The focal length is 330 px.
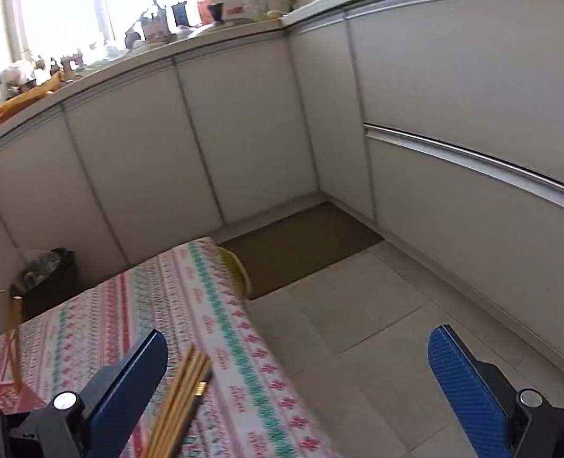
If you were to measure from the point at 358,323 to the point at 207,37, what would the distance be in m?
0.993

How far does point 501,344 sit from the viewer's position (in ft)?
1.947

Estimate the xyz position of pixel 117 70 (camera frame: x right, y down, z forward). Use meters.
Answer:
(-0.534, -0.511, 0.864)

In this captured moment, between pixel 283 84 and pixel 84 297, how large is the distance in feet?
3.058

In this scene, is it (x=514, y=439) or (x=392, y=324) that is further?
(x=392, y=324)

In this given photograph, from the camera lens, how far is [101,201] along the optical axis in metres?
1.011

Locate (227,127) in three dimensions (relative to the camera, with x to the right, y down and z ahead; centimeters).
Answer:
(-19.0, -35.4, 108.8)

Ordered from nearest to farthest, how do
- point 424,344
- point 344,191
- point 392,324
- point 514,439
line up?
point 514,439
point 424,344
point 392,324
point 344,191

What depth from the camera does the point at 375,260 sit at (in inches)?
38.71

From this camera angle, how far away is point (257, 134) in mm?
1136

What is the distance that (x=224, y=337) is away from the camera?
1.386 feet

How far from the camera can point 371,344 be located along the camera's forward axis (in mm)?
717

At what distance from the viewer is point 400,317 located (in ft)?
2.509

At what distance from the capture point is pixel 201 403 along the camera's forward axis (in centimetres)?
33.3

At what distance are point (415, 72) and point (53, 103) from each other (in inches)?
41.27

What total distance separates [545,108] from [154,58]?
104.5 centimetres

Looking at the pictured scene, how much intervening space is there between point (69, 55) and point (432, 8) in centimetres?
160.9

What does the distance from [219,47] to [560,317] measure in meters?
1.192

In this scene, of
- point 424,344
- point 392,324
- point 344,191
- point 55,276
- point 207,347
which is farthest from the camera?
point 344,191

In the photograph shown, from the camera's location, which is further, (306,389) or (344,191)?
(344,191)

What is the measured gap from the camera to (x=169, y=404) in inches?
13.10

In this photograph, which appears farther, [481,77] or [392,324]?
[392,324]

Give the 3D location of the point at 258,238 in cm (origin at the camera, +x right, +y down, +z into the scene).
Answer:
(-9.1, 3.6, 126.2)
